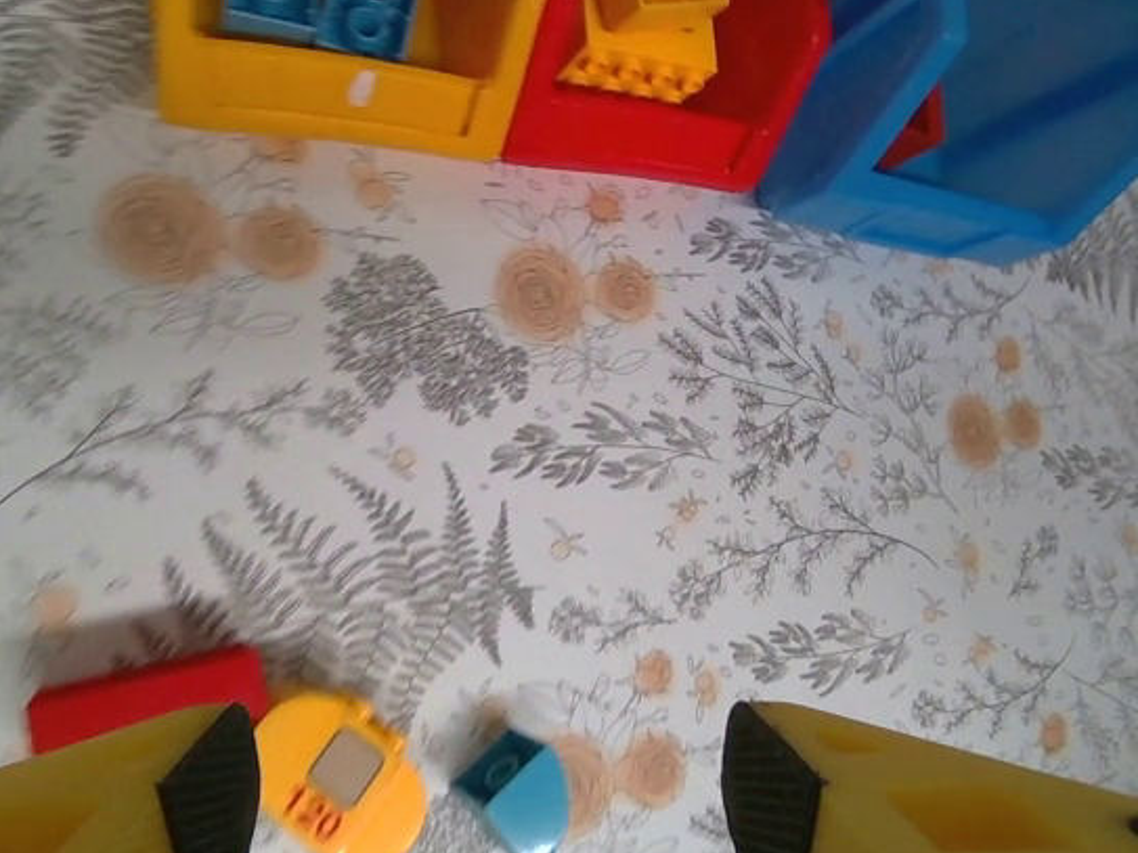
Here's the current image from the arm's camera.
1. gripper aperture needed for the blue lego seen at (516, 786)? Report lengths in inches. Answer in JSON.
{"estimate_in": 1.6}
